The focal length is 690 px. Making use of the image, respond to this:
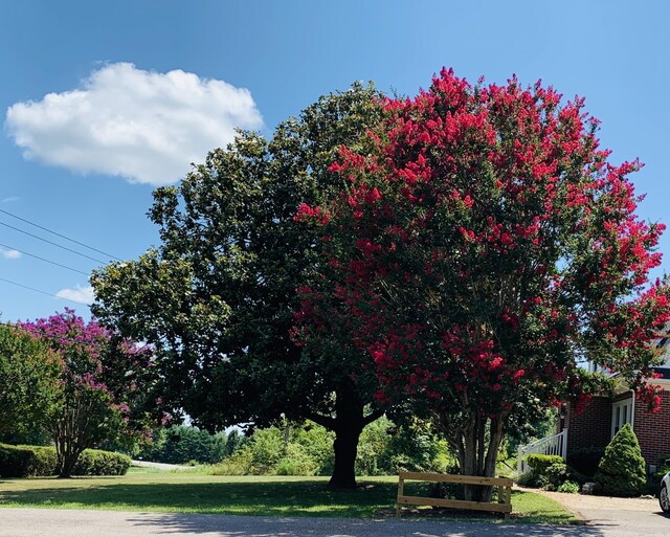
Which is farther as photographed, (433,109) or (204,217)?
(204,217)

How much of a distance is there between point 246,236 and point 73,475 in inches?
868

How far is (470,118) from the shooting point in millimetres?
14695

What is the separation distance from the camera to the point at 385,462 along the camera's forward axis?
1380 inches

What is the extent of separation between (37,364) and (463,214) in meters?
23.4

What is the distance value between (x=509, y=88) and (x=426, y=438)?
21358 mm

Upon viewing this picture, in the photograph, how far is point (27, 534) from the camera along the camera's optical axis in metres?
10.6

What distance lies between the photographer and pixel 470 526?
1269cm

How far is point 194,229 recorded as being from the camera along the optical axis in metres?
23.3

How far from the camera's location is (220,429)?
21766 millimetres

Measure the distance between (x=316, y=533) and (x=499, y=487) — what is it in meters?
5.19

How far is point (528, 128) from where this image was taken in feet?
49.5

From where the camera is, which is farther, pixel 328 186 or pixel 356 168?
pixel 328 186

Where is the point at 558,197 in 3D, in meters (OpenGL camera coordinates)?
(4.53, 1.44, -14.09)

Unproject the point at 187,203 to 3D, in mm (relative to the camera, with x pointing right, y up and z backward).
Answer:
(-4986, 2200, -23547)

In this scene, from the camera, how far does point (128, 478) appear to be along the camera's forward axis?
114 ft

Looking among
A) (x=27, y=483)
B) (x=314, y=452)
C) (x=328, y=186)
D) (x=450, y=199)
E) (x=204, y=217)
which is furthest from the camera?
(x=314, y=452)

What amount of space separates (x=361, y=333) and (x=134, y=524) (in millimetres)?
5991

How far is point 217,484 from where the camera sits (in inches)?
1051

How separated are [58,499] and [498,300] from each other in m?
12.5

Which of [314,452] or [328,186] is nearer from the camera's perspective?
[328,186]

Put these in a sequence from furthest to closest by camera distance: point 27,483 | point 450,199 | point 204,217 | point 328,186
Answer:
point 27,483, point 204,217, point 328,186, point 450,199

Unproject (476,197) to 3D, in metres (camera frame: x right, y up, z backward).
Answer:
(2.98, 1.50, -14.59)
